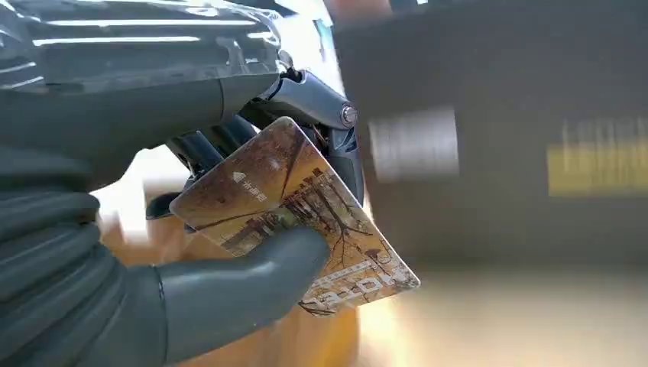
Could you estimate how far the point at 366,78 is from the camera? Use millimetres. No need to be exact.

250 mm

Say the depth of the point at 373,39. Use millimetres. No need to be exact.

236 mm

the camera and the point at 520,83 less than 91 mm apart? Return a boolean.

False

